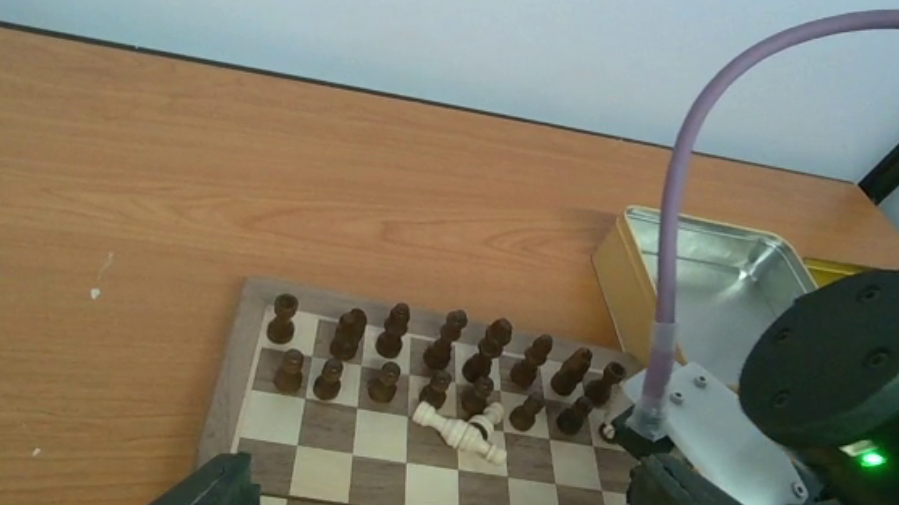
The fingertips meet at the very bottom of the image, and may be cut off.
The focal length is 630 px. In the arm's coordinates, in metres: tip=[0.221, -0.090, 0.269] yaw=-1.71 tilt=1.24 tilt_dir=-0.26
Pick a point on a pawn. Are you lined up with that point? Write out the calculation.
Pawn: at (289, 373)
Where the gripper would land, going straight down: below the picture
Gap right in the picture ≈ -0.021 m
Gap up in the picture ≈ 0.166 m
Picture right, in the arm's axes = (cos(yaw), sin(yaw)) = (cos(-1.71), sin(-1.71)) = (-0.139, -0.990)
Picture up, in the arm's axes = (-sin(yaw), cos(yaw)) = (0.990, -0.139)
Move = gap right · picture right + gap up · picture up = -0.021 · (-0.139, -0.990) + 0.166 · (0.990, -0.139) = (0.167, -0.002) m
New position = tip + move = (0.221, -0.090) + (0.167, -0.002) = (0.388, -0.092) m
Length of the move = √(0.167² + (-0.002)²) = 0.167 m
Lined up (within 0.02 m)? 0.167 ≥ 0.02, so no
